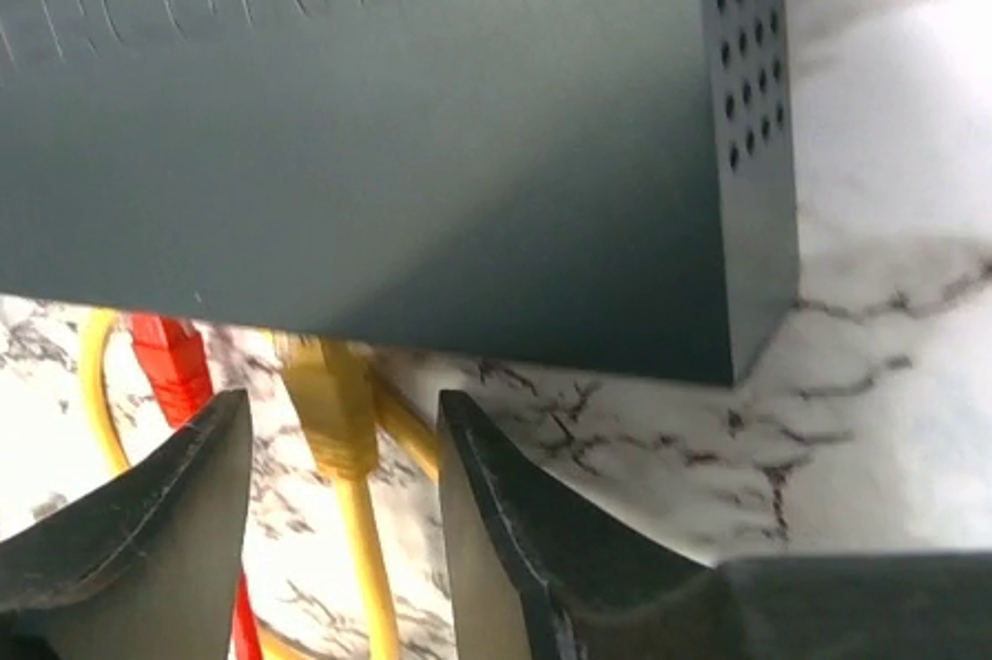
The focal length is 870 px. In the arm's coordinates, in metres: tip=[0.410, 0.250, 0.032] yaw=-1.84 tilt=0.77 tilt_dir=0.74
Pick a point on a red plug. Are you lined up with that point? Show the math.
Red plug: pixel (167, 344)
Going straight down, the gripper lands at: (342, 409)
Gap right in the picture ≈ -0.042 m
Gap up in the picture ≈ 0.000 m
Picture right, in the arm's axes = (cos(yaw), sin(yaw)) = (cos(-1.84), sin(-1.84)) = (-0.266, -0.964)
Picture up, in the arm's axes = (-sin(yaw), cos(yaw)) = (0.964, -0.266)
Move = gap right · picture right + gap up · picture up = -0.042 · (-0.266, -0.964) + 0.000 · (0.964, -0.266) = (0.011, 0.040) m
Target = tip + move = (0.410, 0.250) + (0.011, 0.040) = (0.421, 0.290) m
Length of the move = √(0.011² + 0.040²) = 0.041 m
Lined up (within 0.02 m)? 0.041 ≥ 0.02, so no
